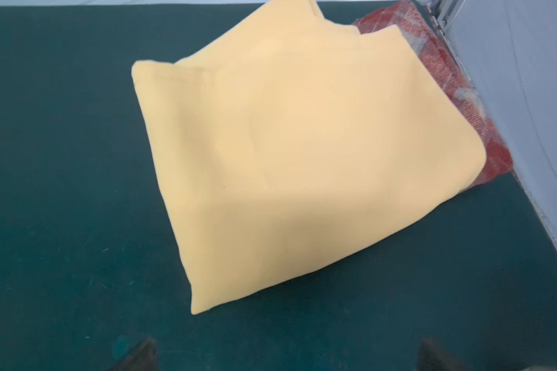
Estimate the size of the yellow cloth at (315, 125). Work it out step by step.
Actual size ≈ 23.7 cm
Endpoints: (162, 196), (428, 73)
Size in pixels = √((428 - 162)² + (196 - 73)²) = 293 px
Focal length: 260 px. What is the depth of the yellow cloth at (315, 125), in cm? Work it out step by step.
Depth = focal length × actual size / size in pixels = 260 × 23.7 / 293 = 21.0 cm
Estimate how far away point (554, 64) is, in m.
0.268
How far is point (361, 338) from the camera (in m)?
0.211
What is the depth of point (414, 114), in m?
0.218
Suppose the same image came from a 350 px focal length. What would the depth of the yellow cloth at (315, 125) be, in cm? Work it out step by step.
Depth = focal length × actual size / size in pixels = 350 × 23.7 / 293 = 28.3 cm
